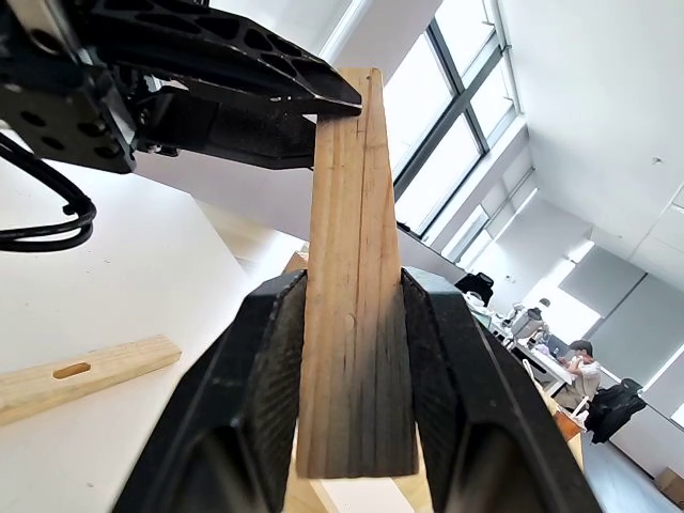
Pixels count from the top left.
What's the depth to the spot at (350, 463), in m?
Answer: That's 0.079 m.
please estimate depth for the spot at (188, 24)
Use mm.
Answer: Looks like 93 mm.
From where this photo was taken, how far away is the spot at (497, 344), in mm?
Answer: Approximately 62 mm.
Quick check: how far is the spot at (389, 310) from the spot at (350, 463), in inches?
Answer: The distance is about 1.6 in.
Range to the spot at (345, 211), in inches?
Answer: Its depth is about 4.3 in.
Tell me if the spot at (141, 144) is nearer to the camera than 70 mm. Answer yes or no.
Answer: No.
